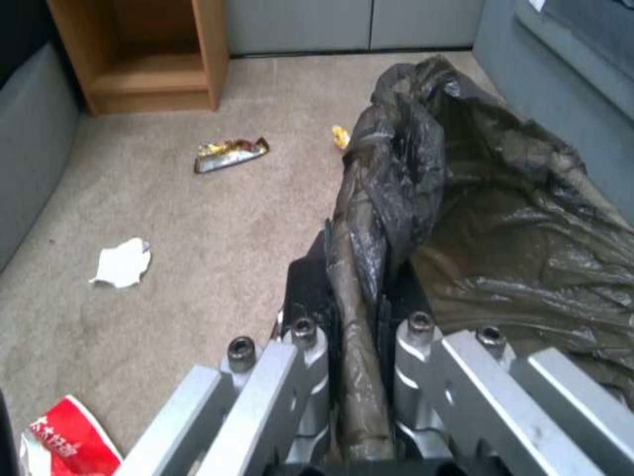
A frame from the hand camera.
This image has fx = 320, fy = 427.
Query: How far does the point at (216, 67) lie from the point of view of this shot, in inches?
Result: Its depth is about 40.8 inches.
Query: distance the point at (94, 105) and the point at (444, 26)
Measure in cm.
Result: 124.8 centimetres or so.
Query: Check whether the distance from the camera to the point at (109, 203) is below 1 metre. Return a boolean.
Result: true
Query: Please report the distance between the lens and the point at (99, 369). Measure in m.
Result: Looks like 0.557 metres.
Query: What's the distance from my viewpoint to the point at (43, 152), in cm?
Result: I'd estimate 78.1 centimetres.
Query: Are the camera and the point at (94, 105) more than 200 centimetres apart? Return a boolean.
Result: false
